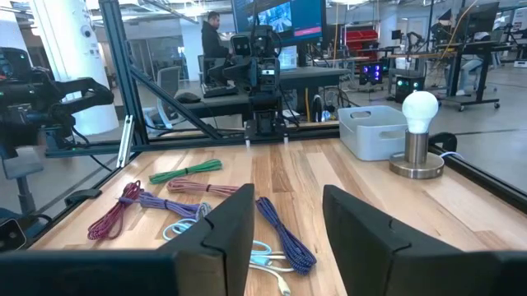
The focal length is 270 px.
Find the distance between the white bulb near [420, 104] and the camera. Depth: 49 cm.
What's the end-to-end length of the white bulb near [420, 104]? 8 cm.
